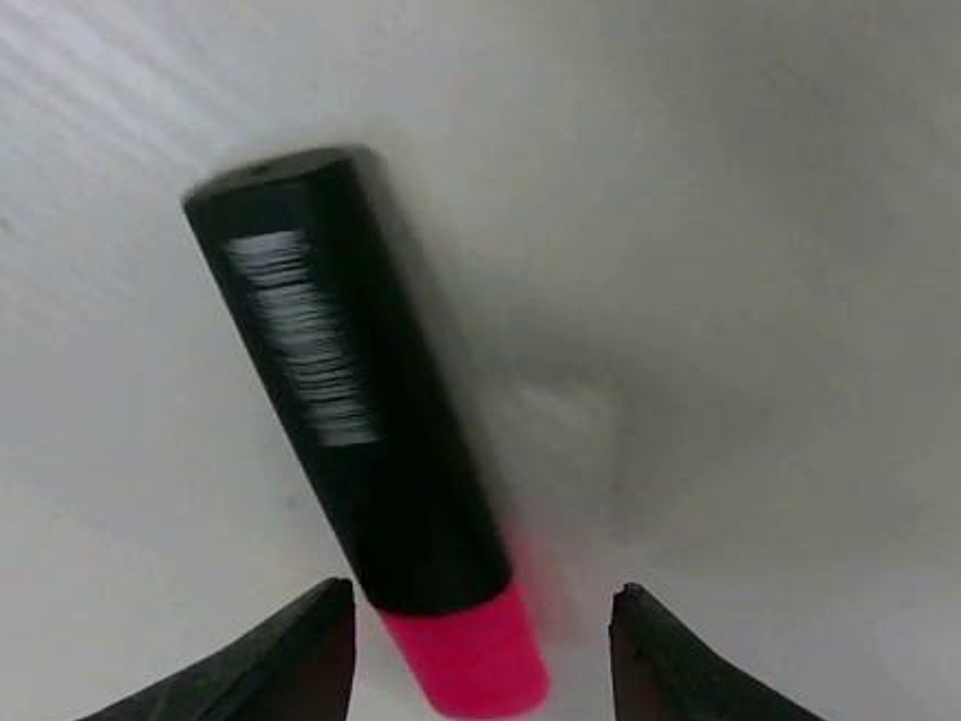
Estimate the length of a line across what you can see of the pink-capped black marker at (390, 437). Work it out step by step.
Real size ≈ 2.4 cm
Edge pixels: (306, 476), (455, 408)
Apparent size = √((455 - 306)² + (476 - 408)²) = 164 px
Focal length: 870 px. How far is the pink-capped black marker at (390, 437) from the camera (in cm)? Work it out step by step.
Distance from the camera = focal length · real size / apparent size = 870 · 2.4 / 164 = 12.7 cm
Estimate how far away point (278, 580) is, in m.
0.16
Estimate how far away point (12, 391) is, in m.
0.14
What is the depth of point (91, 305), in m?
0.13
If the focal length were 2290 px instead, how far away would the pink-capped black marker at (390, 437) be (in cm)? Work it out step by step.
Distance from the camera = focal length · real size / apparent size = 2290 · 2.4 / 164 = 33.5 cm
